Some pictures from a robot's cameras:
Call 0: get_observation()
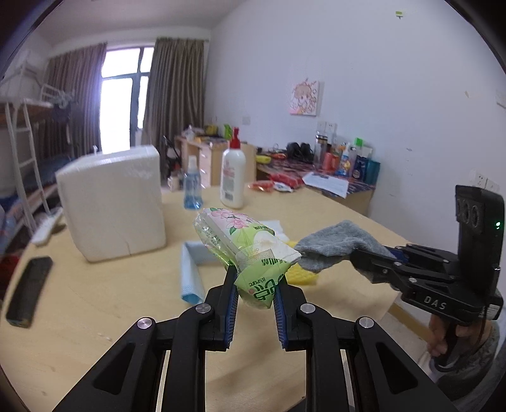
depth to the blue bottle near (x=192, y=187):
43 cm
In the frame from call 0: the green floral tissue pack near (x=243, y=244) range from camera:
11 cm
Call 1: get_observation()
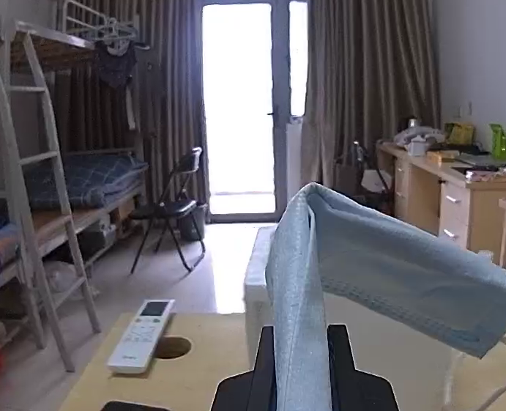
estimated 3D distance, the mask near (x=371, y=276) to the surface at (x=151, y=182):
368 cm
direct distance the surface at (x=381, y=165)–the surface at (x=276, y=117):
97 cm
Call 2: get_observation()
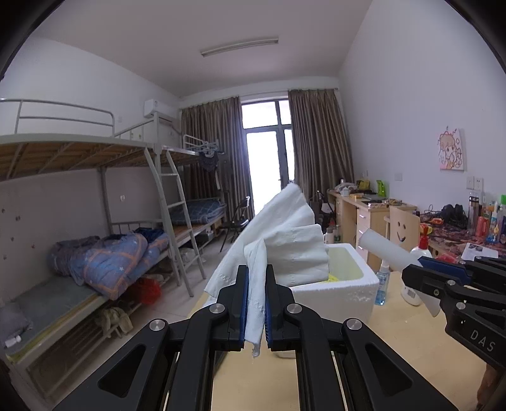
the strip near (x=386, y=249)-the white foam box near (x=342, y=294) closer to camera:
the strip
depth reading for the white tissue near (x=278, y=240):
13 cm
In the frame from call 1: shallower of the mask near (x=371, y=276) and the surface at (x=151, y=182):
the mask near (x=371, y=276)
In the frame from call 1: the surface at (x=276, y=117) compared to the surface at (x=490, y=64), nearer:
the surface at (x=490, y=64)
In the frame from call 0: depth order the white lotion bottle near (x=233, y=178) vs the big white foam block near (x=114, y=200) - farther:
the white lotion bottle
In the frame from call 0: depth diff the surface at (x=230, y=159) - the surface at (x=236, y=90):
-163 cm
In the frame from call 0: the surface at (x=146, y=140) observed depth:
281 cm
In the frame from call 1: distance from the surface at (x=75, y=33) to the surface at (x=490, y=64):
262 cm
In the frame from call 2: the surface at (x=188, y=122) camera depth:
348 cm
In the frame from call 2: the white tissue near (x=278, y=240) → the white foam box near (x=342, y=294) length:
17 cm
